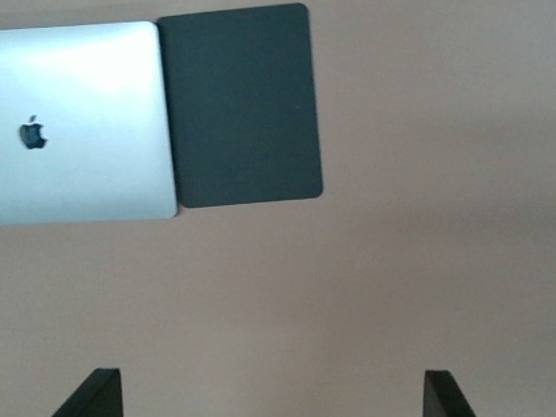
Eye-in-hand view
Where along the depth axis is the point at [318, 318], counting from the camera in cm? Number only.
61.4

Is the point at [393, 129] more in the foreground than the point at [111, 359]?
yes

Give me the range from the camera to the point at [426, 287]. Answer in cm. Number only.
59.6

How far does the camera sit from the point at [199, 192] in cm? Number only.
58.4

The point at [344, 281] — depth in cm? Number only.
60.0

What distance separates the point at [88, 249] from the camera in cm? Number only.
61.2

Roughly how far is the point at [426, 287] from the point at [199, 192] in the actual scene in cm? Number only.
28.6

